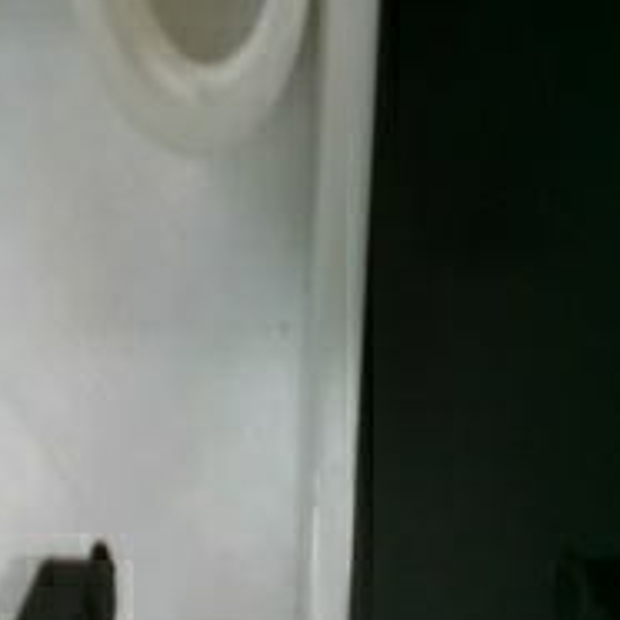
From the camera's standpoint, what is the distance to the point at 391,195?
0.442 feet

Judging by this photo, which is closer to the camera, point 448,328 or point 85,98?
point 85,98

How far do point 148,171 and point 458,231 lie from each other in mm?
78

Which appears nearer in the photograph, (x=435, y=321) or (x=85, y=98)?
(x=85, y=98)

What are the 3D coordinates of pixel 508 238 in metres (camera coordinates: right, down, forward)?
(0.051, -0.010, 0.138)

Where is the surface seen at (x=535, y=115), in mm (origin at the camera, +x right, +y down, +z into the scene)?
(56, -27, 132)

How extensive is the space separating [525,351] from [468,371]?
0.050ft

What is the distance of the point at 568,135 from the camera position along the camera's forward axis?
0.133 metres

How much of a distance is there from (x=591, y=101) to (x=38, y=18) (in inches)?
5.15

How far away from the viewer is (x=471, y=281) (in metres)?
0.140

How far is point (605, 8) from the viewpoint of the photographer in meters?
0.128

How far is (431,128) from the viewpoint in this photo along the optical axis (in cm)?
13.2

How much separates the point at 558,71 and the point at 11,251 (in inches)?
5.30

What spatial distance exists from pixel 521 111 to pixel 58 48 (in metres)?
0.110

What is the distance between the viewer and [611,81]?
131 mm

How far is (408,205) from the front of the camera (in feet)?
0.444

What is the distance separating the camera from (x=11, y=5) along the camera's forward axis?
11.5 centimetres

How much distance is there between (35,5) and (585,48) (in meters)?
0.128

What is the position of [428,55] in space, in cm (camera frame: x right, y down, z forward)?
(2.9, -3.5, 12.8)

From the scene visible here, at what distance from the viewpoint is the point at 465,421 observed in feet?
0.486
